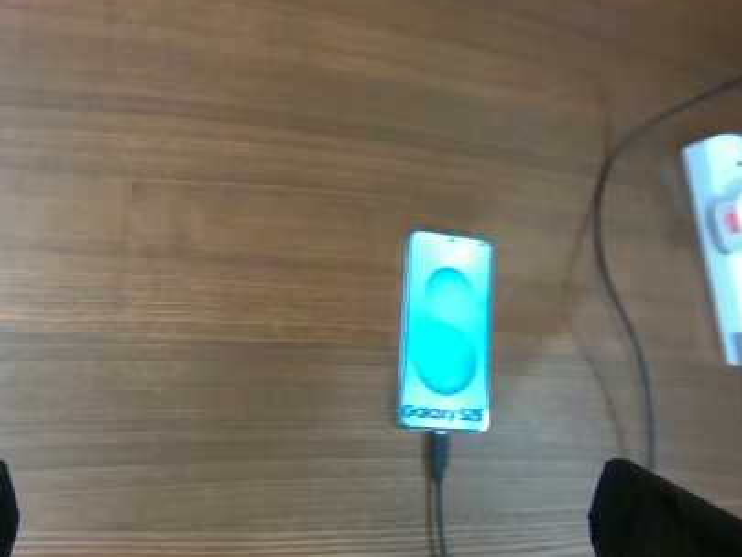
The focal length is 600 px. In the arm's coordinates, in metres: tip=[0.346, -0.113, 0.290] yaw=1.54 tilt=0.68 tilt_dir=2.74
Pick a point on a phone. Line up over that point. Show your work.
Phone: pixel (444, 365)
Going straight down, the gripper lands at: (172, 407)
Error right in the image ≈ 0.192 m
Error up in the image ≈ 0.031 m
Image right, in the arm's axes = (cos(yaw), sin(yaw)) = (cos(1.54), sin(1.54)) = (0.031, 1.000)
Image up, in the arm's axes = (-sin(yaw), cos(yaw)) = (-1.000, 0.031)
Move = error right × image right + error up × image up = 0.192 × (0.031, 1.000) + 0.031 × (-1.000, 0.031) = (-0.025, 0.193) m
New position = tip + move = (0.346, -0.113) + (-0.025, 0.193) = (0.321, 0.080) m
Distance to move = √((-0.025)² + 0.193²) = 0.195 m
Lined up already (within 0.02 m)? 0.195 ≥ 0.02, so no
